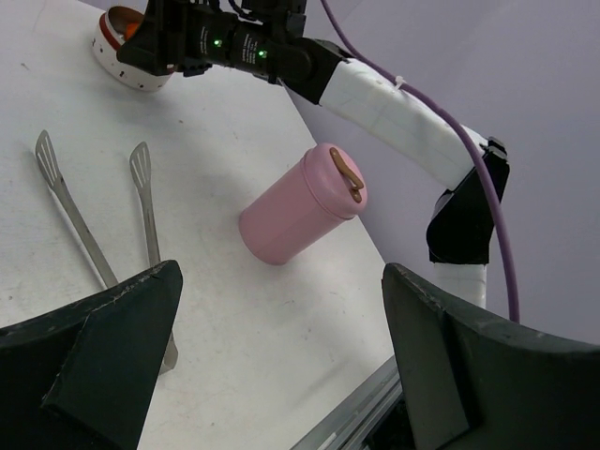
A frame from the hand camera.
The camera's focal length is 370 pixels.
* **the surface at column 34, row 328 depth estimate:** 3.2 in
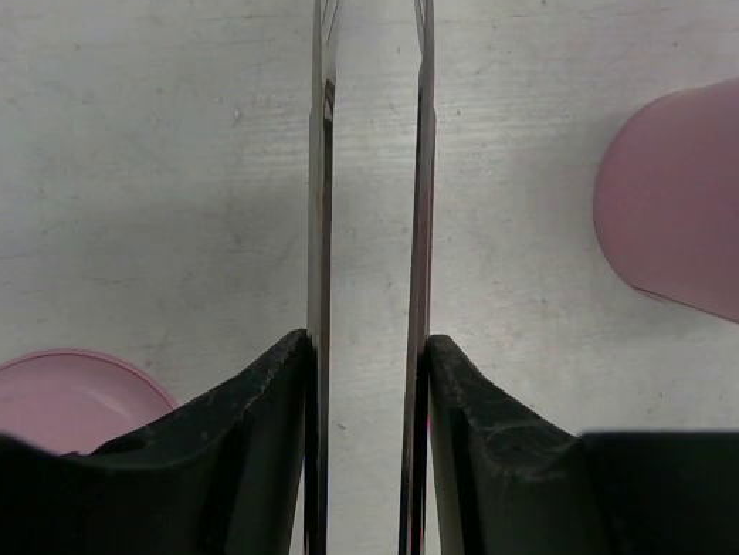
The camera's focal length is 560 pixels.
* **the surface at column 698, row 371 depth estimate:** 11.2 in
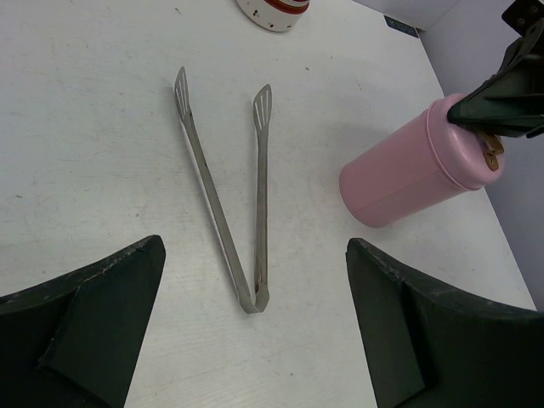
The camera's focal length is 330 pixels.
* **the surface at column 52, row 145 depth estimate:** 11.9 in
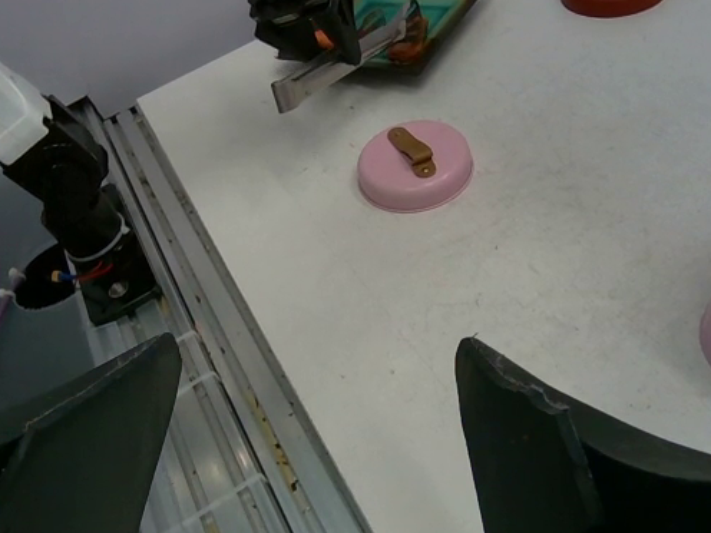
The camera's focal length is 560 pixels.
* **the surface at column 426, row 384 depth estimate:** 15.9 in
